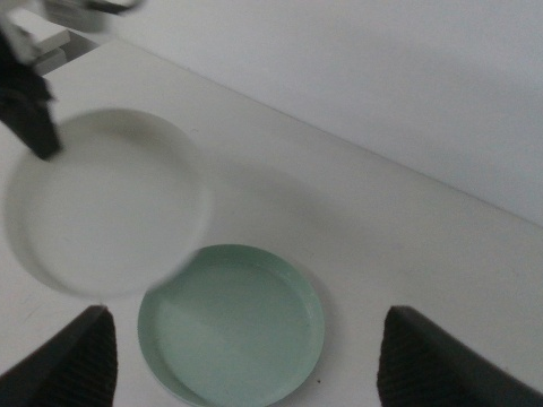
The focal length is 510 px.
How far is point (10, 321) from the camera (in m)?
0.514
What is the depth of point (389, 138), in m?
0.686
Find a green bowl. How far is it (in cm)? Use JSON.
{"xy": [236, 332], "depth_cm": 50.3}
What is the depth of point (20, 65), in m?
0.394
